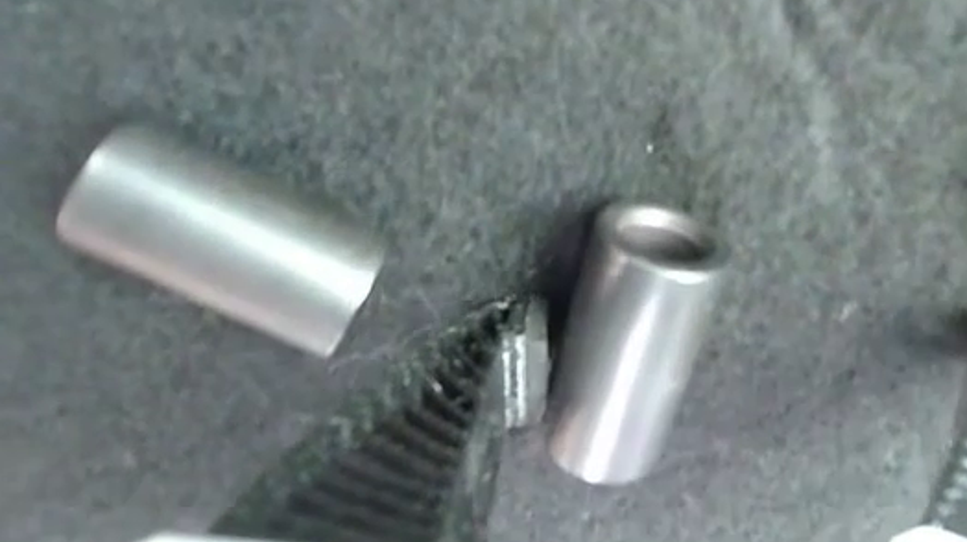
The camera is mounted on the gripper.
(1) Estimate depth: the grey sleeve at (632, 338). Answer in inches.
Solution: 4.5 in
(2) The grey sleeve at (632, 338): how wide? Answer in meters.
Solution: 0.019 m
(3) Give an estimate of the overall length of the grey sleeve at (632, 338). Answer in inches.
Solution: 1.6 in
